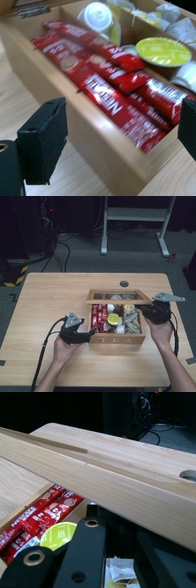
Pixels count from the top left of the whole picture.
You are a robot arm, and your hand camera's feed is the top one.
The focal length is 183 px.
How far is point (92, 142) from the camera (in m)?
0.142
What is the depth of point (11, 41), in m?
0.187
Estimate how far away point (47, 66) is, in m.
0.158
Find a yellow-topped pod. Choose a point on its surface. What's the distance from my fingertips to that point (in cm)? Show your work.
Where the fingertips would meet: at (120, 112), depth ≈ 11.4 cm
Yellow-topped pod: at (163, 51), depth ≈ 17.3 cm
Forward = object depth - fingertip depth = 17.3 - 11.4 = 5.9 cm
Right of the fingertips ≈ 4.6 cm
Down from the fingertips ≈ -5.4 cm
Total distance = √(forward² + right² + down²) = √(5.9² + 4.6² + (-5.4)²) = 9.2 cm
